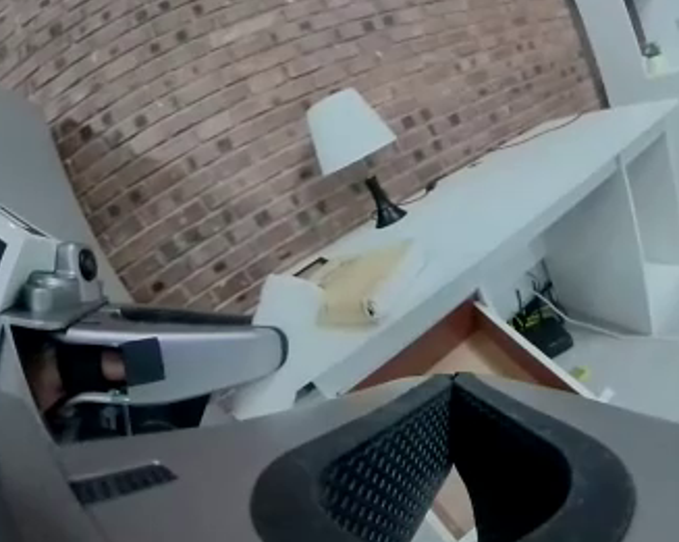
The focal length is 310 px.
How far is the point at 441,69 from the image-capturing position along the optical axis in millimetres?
940

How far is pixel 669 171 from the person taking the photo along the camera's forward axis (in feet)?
1.94

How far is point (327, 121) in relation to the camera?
73.5 centimetres

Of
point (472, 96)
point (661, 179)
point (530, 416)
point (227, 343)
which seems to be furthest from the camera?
point (472, 96)

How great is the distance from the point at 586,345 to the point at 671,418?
1.353ft

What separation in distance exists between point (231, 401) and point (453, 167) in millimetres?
1064

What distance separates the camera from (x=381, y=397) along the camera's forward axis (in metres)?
0.10

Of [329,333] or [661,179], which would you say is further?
[661,179]

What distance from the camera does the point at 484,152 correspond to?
1.05m

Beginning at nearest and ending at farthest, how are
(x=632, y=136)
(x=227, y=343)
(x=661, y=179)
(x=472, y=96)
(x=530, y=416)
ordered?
1. (x=530, y=416)
2. (x=227, y=343)
3. (x=632, y=136)
4. (x=661, y=179)
5. (x=472, y=96)

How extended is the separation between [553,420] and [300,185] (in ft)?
3.15

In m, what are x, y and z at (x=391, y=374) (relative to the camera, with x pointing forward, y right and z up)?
(0.589, 0.089, -0.195)

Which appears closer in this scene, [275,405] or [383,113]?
[275,405]

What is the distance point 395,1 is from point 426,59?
0.24 metres

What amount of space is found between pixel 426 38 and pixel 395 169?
500 mm

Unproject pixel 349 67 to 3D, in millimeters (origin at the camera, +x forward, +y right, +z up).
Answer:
(897, -6, 634)

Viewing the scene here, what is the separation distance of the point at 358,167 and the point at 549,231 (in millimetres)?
712

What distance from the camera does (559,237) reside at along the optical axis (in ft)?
2.97

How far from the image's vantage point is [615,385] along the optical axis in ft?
2.36

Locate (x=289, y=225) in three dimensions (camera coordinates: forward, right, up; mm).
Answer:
(985, -151, 134)

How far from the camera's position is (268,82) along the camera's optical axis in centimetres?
87.4

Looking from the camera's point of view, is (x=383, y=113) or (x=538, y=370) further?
(x=383, y=113)

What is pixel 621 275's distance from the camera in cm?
71.6
